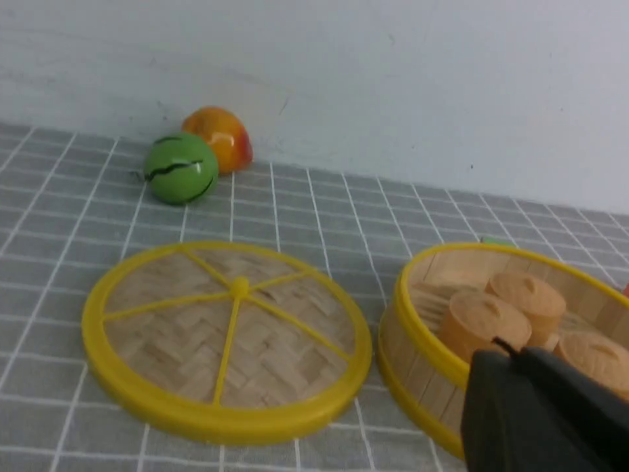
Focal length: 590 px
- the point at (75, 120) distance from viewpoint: 709 millimeters
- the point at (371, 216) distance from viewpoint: 695 millimeters
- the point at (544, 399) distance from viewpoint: 98 millimeters
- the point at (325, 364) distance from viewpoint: 431 millimeters
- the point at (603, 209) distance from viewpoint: 855 millimeters
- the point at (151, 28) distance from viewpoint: 660 millimeters
